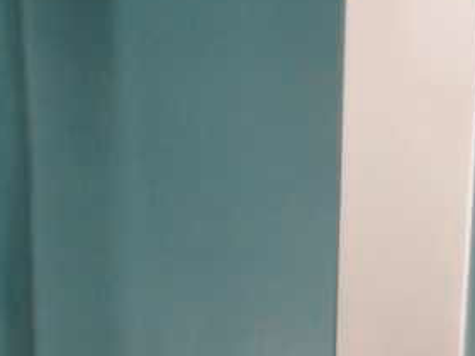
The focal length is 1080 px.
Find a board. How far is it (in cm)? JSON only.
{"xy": [409, 177], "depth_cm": 11.7}
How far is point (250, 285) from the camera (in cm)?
46.7
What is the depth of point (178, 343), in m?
0.472
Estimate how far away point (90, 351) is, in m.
0.473
